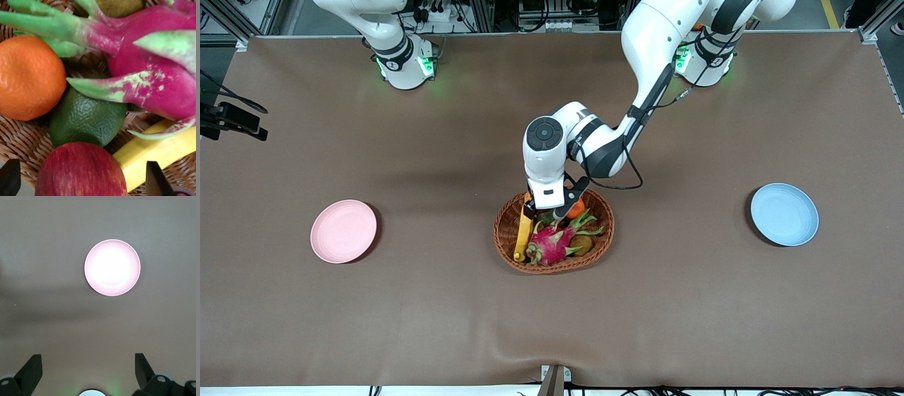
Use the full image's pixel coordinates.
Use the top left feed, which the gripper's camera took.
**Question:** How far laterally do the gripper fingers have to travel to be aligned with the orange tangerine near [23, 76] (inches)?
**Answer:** left by 1.7 inches

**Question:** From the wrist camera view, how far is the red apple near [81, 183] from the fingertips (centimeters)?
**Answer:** 2.2 centimeters

